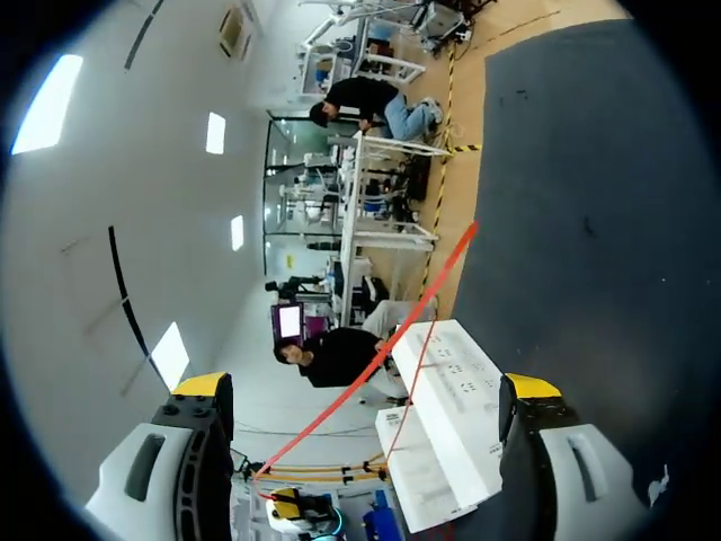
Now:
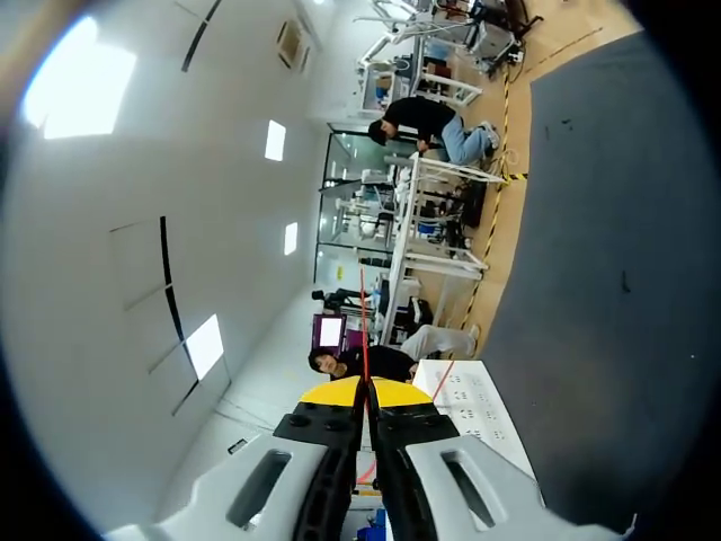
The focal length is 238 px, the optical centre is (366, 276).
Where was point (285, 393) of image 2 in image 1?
[256, 391]
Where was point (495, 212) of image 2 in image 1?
[441, 184]
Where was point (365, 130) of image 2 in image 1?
[306, 114]
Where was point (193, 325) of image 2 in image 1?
[155, 337]
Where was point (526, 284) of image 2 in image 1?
[491, 241]
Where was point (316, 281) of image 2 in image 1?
[266, 273]
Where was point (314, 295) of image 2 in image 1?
[268, 287]
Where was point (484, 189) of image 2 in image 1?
[429, 163]
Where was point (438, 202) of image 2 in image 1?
[382, 179]
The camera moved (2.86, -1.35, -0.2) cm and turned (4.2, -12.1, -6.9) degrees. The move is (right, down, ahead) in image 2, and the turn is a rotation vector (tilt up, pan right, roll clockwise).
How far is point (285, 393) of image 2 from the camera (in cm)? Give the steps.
Match in image 1: (256, 391)
Lens distortion: too large to triangulate
Depth by eye ≈ 282.5 cm
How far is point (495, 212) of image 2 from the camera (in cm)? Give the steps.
Match in image 1: (441, 184)
Lens distortion: too large to triangulate
Depth by eye ≈ 168.9 cm
